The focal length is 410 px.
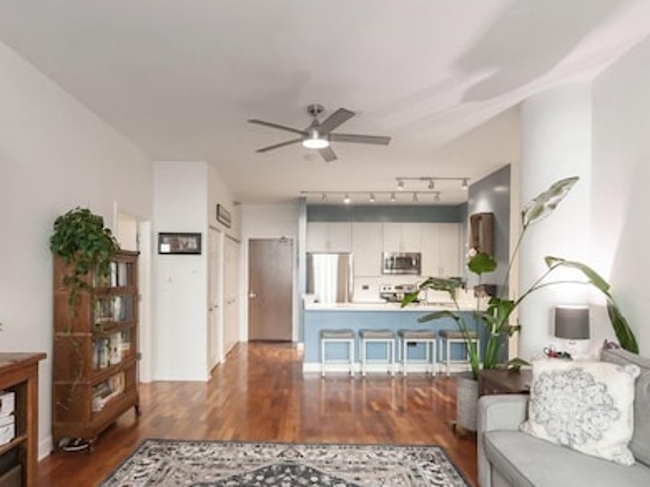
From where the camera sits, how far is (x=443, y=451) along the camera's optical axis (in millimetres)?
3070

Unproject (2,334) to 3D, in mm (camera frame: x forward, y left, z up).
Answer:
(2445, 2058, -583)

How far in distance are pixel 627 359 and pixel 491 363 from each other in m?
1.18

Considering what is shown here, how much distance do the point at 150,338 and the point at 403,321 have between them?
333cm

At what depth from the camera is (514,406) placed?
7.90 ft

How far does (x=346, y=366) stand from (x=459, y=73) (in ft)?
12.8

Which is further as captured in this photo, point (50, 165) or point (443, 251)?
point (443, 251)

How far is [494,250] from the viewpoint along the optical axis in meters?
5.33

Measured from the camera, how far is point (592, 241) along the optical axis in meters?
3.21

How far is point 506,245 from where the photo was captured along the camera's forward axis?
198 inches

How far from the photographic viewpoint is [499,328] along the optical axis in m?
3.25

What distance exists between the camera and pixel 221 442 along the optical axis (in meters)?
3.07

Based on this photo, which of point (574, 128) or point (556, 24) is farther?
point (574, 128)

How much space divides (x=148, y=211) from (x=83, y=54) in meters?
2.47

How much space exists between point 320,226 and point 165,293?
3.46 metres

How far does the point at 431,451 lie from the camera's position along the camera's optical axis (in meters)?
3.06

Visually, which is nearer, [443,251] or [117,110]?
[117,110]

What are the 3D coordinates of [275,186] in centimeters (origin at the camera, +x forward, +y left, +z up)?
(666, 84, 89)

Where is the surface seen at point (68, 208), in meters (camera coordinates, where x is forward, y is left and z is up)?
(3.17, 2.06, 0.27)

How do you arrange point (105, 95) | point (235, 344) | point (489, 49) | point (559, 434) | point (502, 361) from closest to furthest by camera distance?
1. point (559, 434)
2. point (489, 49)
3. point (105, 95)
4. point (502, 361)
5. point (235, 344)

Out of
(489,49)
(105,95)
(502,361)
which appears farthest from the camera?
(502,361)

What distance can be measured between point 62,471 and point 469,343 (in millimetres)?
3144

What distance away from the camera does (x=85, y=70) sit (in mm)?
2841
